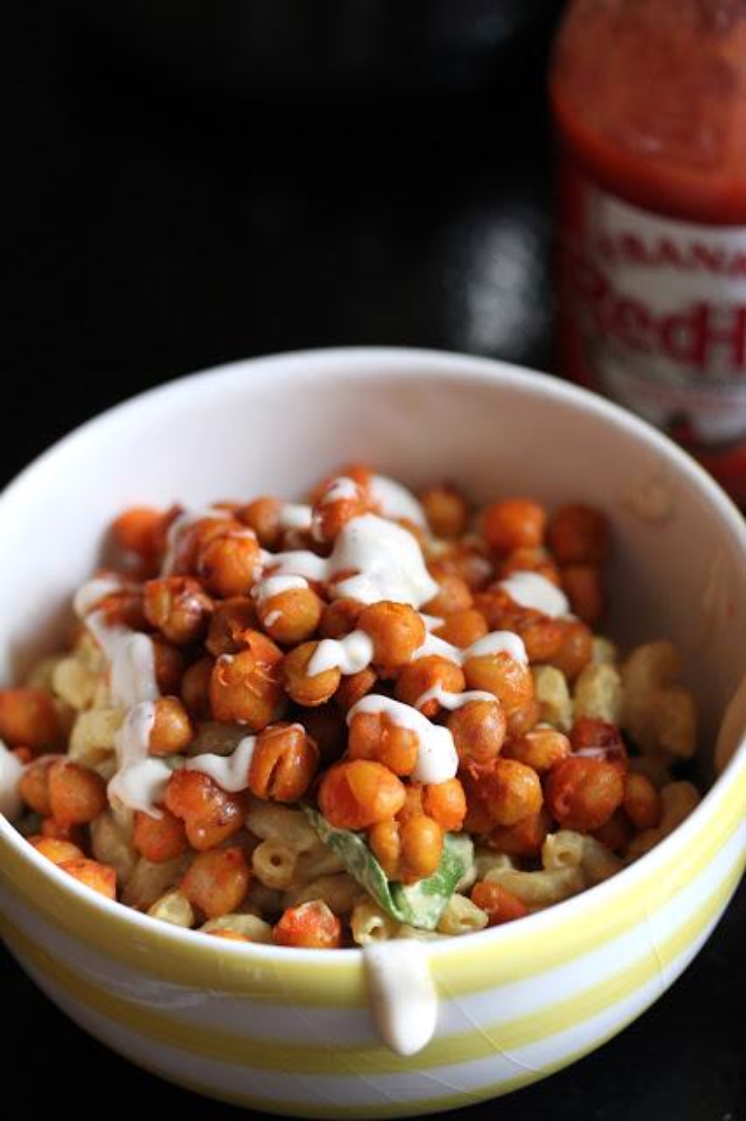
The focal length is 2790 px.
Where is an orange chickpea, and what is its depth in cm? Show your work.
Location: (359, 794)
Edge pixels: (319, 797), (403, 790)
Size in pixels = sqrt((403 - 319)**2 + (797 - 790)**2) = 84 px
Real size ~ 1.2 cm
Distance from the camera = focal length * real size / size in pixels = 2790 * 1.2 / 84 = 39.9 cm
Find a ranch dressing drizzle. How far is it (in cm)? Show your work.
Location: (401, 994)
Edge pixels: (389, 941), (414, 1053)
Size in pixels = sqrt((414 - 389)**2 + (1053 - 941)**2) = 115 px
Real size ~ 1.6 cm
Distance from the camera = focal length * real size / size in pixels = 2790 * 1.6 / 115 = 38.8 cm
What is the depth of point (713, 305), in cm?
50.5
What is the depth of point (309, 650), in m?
0.42
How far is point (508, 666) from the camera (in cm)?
42.6
